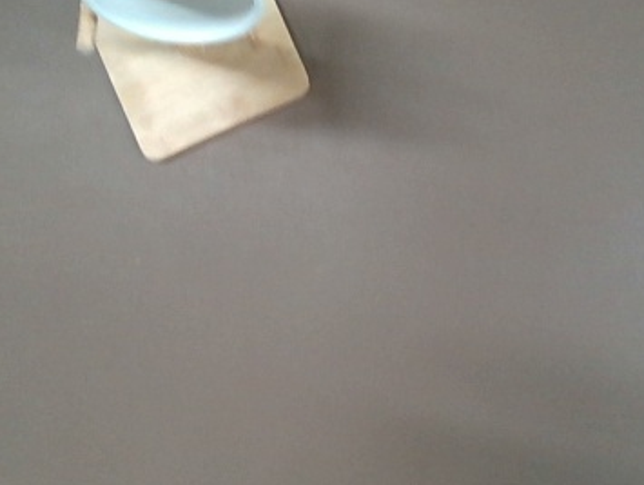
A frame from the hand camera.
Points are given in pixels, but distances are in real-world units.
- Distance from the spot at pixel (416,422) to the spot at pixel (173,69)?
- about 37.6 cm
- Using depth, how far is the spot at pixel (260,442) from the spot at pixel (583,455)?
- about 28.4 cm
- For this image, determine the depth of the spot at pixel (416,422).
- about 61.5 cm
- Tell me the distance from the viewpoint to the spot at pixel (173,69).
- about 62.1 cm
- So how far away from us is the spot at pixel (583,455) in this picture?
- about 60.2 cm
